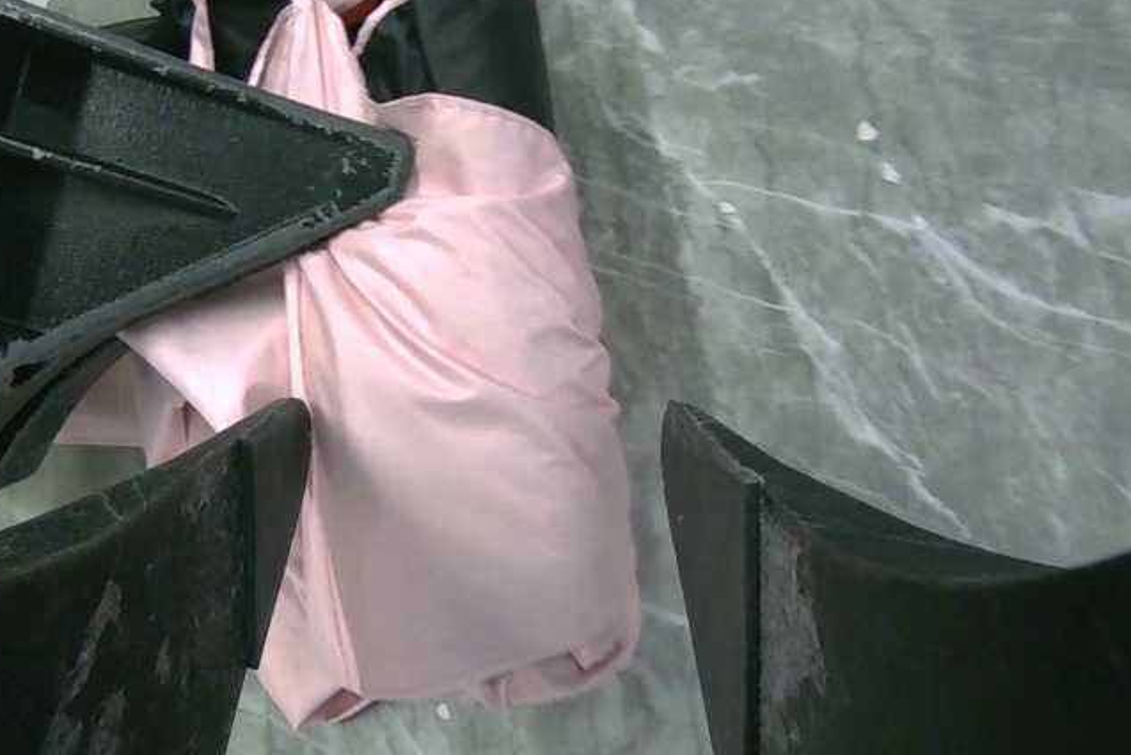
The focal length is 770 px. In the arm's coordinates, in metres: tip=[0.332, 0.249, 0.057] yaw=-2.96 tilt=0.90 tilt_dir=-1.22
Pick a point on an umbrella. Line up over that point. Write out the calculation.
Umbrella: pixel (458, 590)
Spot straight below the gripper: (483, 421)
Offset right in the picture ~ -0.003 m
Offset up in the picture ~ -0.031 m
Picture right, in the arm's axes = (cos(yaw), sin(yaw)) = (cos(-2.96), sin(-2.96)) = (-0.984, -0.181)
Picture up, in the arm's axes = (-sin(yaw), cos(yaw)) = (0.181, -0.984)
Move = offset right * picture right + offset up * picture up = -0.003 * (-0.984, -0.181) + (-0.031) * (0.181, -0.984) = (-0.003, 0.031) m
New position = tip + move = (0.332, 0.249) + (-0.003, 0.031) = (0.329, 0.280) m
Length of the move = sqrt((-0.003)**2 + 0.031**2) = 0.031 m
Lined up already (within 0.02 m)? 0.031 >= 0.02, so no
